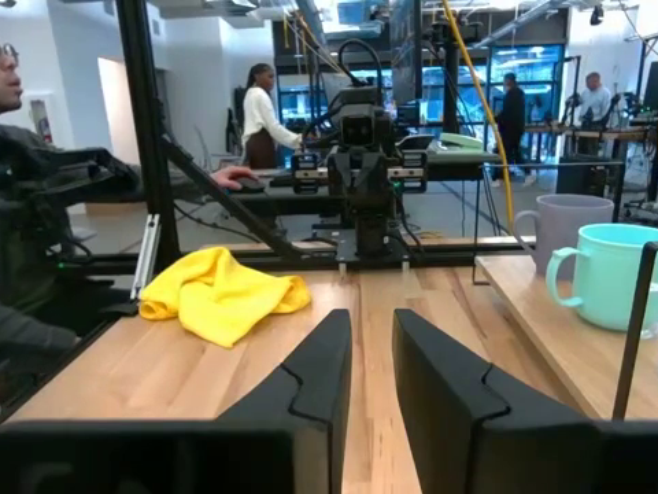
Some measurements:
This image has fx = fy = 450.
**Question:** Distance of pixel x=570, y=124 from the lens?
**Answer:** 15 feet.

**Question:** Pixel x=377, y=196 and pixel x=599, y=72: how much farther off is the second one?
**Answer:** 13 feet.

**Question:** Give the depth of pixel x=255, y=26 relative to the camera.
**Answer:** 16 feet.

